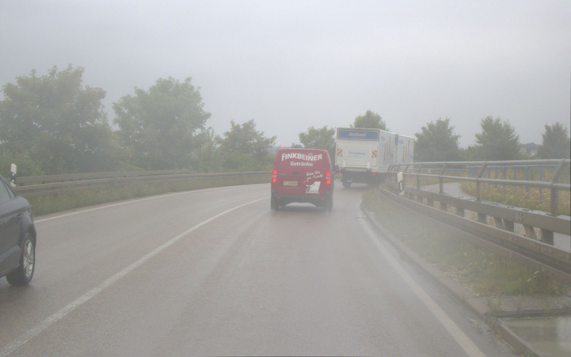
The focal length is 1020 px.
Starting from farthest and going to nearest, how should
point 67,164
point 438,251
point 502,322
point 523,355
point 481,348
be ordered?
point 67,164 → point 438,251 → point 502,322 → point 481,348 → point 523,355

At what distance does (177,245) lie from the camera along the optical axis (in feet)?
61.0

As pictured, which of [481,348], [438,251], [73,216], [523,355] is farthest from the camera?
[73,216]

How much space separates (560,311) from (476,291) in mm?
2692

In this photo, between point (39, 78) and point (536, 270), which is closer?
point (536, 270)

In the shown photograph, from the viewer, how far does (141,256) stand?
16600 millimetres

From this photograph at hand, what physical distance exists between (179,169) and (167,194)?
678 inches

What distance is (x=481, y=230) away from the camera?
535 inches

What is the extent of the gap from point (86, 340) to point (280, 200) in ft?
69.6

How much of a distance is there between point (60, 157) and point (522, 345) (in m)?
34.7

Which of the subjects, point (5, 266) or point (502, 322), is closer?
point (502, 322)

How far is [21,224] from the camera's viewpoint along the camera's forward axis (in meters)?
11.3

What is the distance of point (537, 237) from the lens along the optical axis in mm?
11442

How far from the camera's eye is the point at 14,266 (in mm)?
10959

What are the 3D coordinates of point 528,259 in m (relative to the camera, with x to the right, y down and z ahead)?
(2.60, 0.89, 10.85)

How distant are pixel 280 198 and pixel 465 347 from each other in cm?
2137

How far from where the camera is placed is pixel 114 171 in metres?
42.6

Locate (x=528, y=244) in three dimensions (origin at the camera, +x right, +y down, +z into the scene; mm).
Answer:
(2643, 749, 11014)

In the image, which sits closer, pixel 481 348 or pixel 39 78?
pixel 481 348

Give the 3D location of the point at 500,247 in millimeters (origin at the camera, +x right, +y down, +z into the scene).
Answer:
(2624, 878, 12341)

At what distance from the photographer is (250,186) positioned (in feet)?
190

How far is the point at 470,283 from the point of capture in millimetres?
12510

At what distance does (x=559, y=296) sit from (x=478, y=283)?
1.59m
